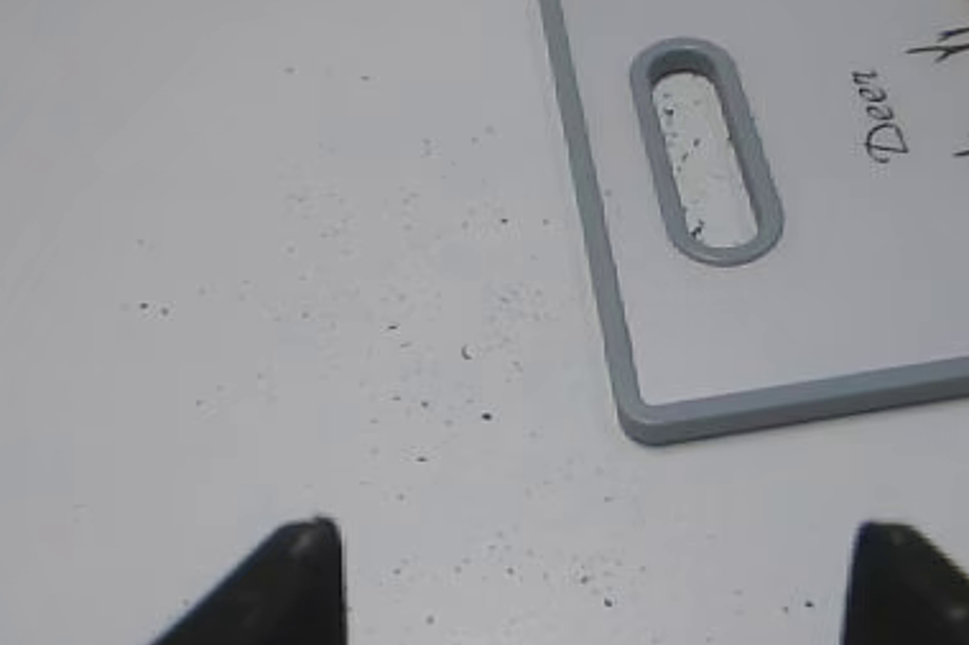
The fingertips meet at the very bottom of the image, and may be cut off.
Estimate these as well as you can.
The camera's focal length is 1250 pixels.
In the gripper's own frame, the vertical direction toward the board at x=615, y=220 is down.
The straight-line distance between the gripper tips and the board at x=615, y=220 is 30.3 centimeters.
